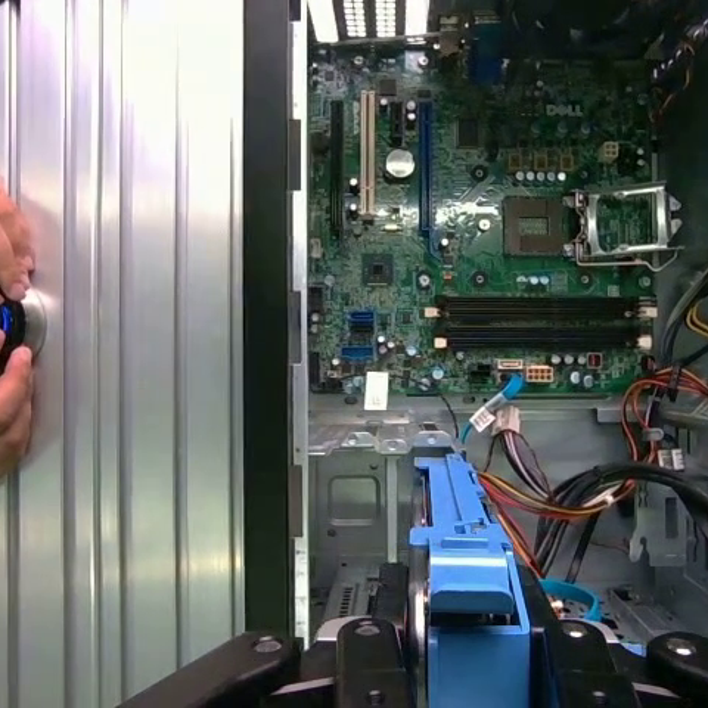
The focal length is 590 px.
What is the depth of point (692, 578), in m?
0.363
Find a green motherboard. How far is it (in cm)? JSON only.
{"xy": [450, 286], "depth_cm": 41.0}
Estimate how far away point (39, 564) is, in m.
0.415
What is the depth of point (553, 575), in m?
0.419
